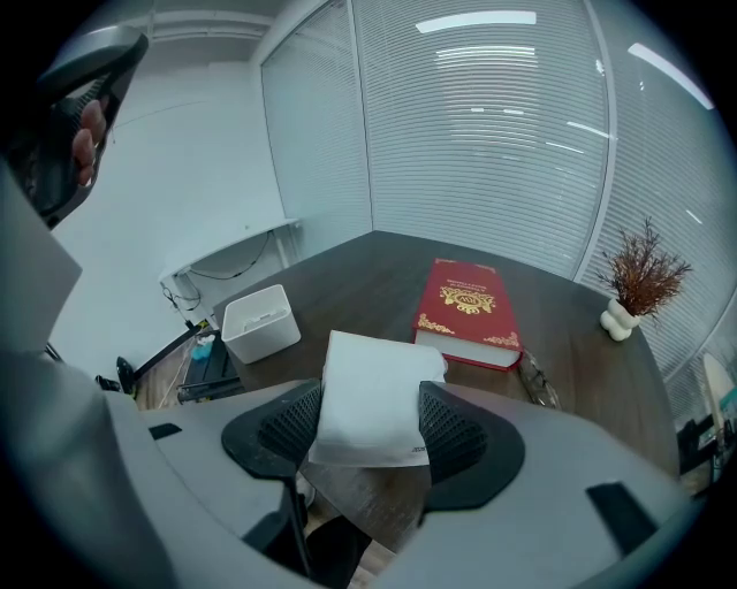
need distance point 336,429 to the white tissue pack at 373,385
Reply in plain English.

That's roughly 32 millimeters.

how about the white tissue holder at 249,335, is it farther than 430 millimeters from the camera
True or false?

False.

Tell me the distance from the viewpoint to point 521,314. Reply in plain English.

Roughly 315 millimeters.

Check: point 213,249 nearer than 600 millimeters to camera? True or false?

False.

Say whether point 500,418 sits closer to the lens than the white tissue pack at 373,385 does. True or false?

True.

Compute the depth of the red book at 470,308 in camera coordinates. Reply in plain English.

Its depth is about 270 millimeters.

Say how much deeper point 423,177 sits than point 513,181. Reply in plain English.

Point 423,177 is farther by 210 millimeters.

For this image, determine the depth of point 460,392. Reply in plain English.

70 millimeters, roughly.

